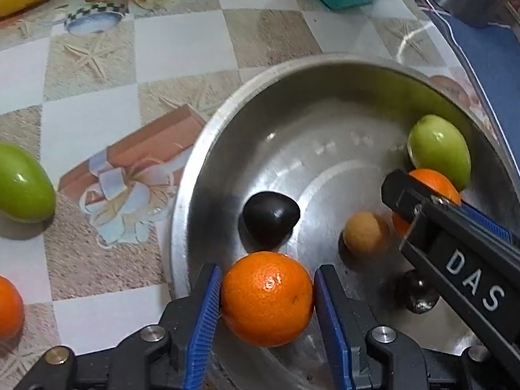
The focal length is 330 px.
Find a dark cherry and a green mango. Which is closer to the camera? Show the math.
Dark cherry: pixel (268, 214), depth: about 15.6 cm
Green mango: pixel (12, 180), depth: about 12.5 cm
Depths: 12.5 < 15.6
Closer: green mango
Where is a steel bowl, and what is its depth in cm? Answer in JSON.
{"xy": [315, 130], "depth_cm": 19.7}
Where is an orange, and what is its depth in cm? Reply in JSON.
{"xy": [265, 293], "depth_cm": 10.4}
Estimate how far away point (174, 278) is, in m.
0.127
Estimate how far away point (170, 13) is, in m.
0.210
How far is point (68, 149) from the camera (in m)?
0.165
